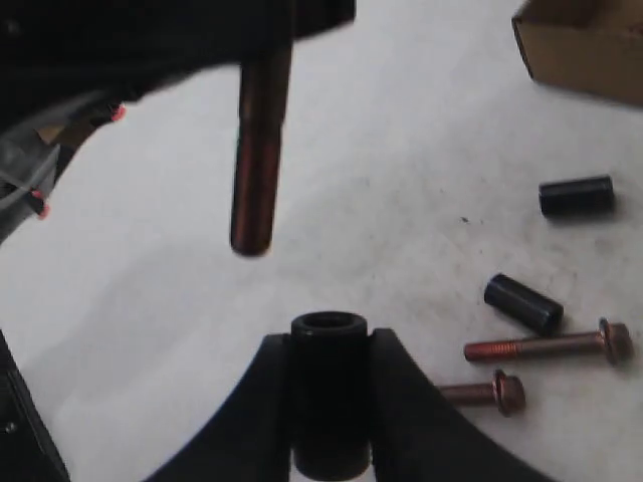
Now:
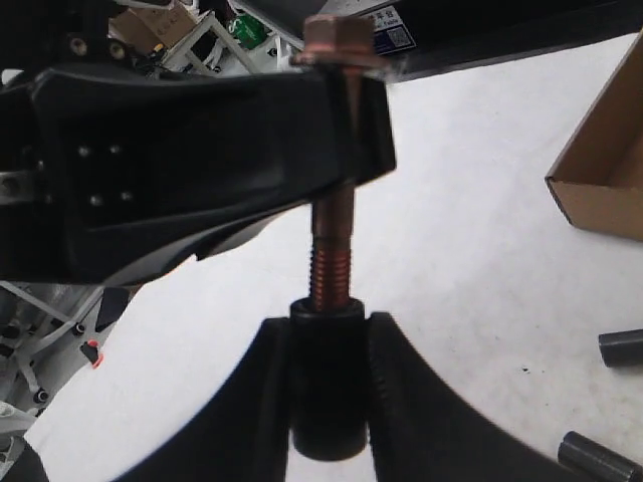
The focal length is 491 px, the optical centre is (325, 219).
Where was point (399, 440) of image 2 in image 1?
on the gripper
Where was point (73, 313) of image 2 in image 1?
[28, 179]
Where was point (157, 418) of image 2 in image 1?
[103, 269]
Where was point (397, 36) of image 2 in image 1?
out of view
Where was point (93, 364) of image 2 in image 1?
[39, 215]
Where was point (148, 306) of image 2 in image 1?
[93, 164]
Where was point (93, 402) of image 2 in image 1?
[40, 255]
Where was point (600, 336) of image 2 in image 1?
[541, 186]
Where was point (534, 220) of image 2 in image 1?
[496, 74]
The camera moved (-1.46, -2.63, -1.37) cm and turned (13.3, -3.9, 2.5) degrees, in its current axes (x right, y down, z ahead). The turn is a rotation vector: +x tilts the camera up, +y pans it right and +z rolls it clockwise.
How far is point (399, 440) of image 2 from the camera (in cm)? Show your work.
Same point in image 1: it moves with the camera, so can't triangulate
Depth by eye ~ 8.0 cm
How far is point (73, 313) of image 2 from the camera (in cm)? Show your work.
Same point in image 1: (28, 179)
Lens distortion: small
Without the rotation = (28, 179) rotated by (-13.3, 3.9, -2.5) degrees = (70, 305)
Shift in y = 305 - 313 = -8 px, too small to triangulate
Depth by eye ~ 285.2 cm
